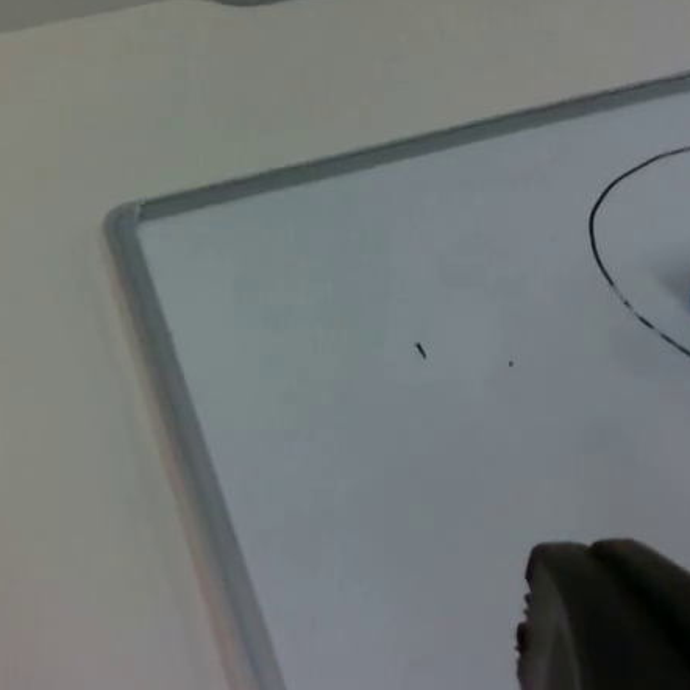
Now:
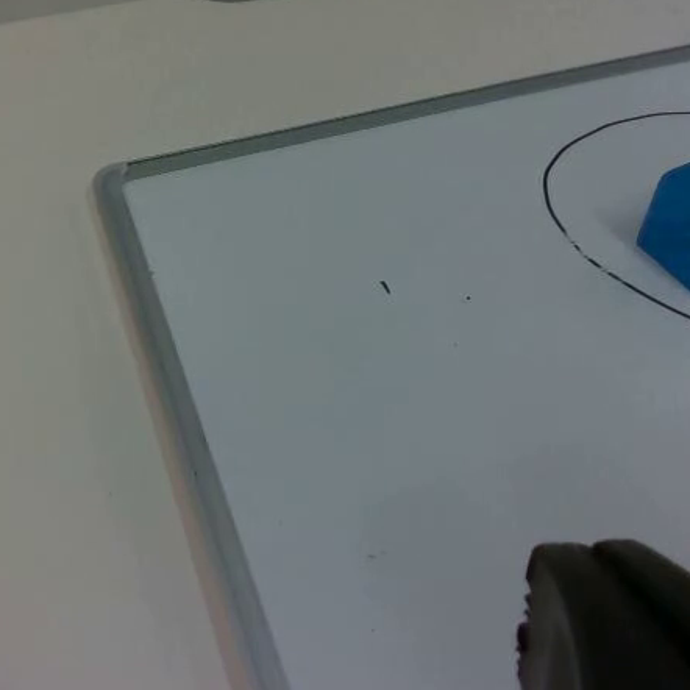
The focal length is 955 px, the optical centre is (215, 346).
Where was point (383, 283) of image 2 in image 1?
[418, 345]
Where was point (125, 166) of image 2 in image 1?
[138, 207]
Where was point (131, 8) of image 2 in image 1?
[140, 14]
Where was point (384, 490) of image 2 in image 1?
[424, 596]
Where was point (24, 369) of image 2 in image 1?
[34, 448]
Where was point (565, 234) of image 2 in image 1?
[614, 289]
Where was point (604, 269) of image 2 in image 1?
[657, 330]
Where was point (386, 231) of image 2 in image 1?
[419, 284]
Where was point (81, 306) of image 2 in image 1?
[94, 373]
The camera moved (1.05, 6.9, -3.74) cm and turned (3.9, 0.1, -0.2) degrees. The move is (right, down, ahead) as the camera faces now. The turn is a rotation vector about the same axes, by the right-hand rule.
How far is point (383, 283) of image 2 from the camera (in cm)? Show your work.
In image 1: (418, 345)
Lens distortion: small
Without the rotation = (418, 345) rotated by (-3.9, -0.1, 0.2) degrees = (417, 411)
Shift in y = 411 - 283 = 128 px
Pixels from centre = 411 - 346 = 65 px
Depth = (focal length * move down - pixels from centre * move ahead) / shift = (955 * 6.9 - 65 * (-3.74)) / 128 = (6589.5 - (-243.1)) / 128 = 6832.6 / 128 = 53.4 cm
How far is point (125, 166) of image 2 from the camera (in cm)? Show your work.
In image 1: (138, 207)
Lens distortion: small
Without the rotation = (138, 207) rotated by (-3.9, -0.1, 0.2) degrees = (137, 273)
Shift in y = 273 - 166 = 107 px
Pixels from centre = 273 - 346 = -73 px
Depth = (focal length * move down - pixels from centre * move ahead) / shift = (955 * 6.9 - (-73) * (-3.74)) / 107 = (6589.5 - 273.02) / 107 = 6316.48 / 107 = 59.0 cm
